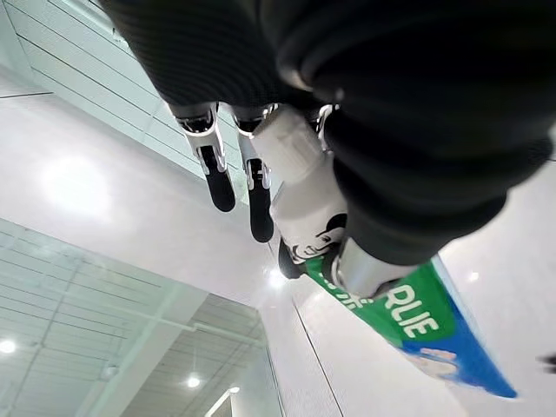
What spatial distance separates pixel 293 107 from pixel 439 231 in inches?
2.07

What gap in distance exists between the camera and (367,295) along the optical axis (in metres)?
0.108

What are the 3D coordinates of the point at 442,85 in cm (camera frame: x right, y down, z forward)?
(2.5, -2.2, 4.2)

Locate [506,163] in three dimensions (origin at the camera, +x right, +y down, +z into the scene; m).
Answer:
(0.046, -0.013, 0.056)

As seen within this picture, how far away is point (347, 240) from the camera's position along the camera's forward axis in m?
0.093

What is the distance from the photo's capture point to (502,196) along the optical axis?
66 millimetres

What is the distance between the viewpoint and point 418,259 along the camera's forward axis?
3.26 inches

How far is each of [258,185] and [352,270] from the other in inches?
3.43

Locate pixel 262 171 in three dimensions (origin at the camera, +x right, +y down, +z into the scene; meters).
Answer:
(-0.012, -0.031, 0.160)

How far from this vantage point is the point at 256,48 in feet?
0.205

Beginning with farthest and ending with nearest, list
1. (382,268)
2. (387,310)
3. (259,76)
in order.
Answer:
1. (387,310)
2. (382,268)
3. (259,76)

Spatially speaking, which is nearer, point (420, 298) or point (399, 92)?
point (399, 92)

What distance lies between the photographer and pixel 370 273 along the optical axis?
0.309 ft

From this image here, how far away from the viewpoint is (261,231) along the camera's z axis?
0.173 metres

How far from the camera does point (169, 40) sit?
63 millimetres

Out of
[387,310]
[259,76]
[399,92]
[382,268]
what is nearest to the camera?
[399,92]

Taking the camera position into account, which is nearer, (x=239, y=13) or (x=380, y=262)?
(x=239, y=13)

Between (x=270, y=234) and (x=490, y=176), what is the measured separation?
13.2cm

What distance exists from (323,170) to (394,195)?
0.108ft

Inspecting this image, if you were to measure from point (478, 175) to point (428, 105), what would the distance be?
2.3cm

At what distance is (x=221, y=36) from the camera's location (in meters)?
0.061

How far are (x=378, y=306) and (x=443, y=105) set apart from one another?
0.093 metres
